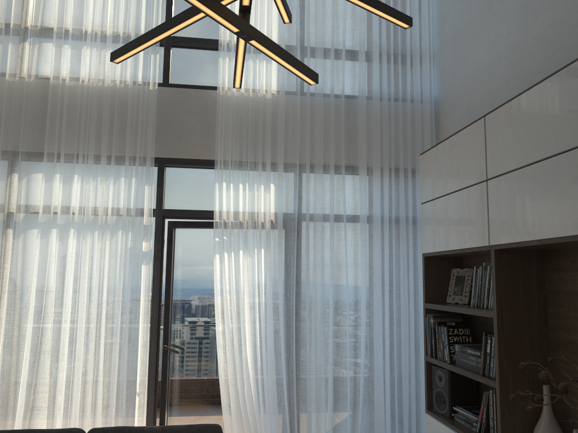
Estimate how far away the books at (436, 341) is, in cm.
374.7
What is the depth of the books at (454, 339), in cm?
354.8
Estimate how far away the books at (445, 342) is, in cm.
365.5
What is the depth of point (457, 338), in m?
3.44
